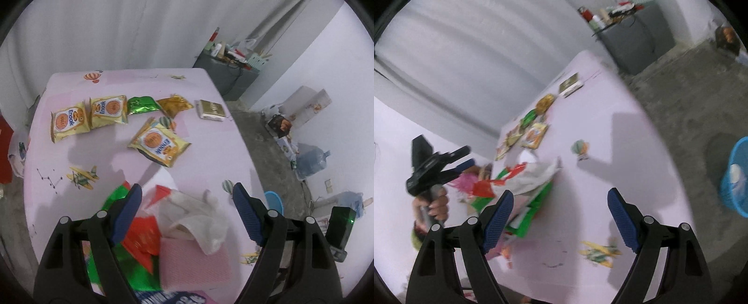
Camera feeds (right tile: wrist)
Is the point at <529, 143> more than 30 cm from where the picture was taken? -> yes
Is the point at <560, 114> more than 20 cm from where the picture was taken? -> yes
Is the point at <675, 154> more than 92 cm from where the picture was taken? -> no
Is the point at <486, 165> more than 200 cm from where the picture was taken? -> no
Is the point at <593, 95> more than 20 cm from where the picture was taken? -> yes
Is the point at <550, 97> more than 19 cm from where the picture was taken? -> yes
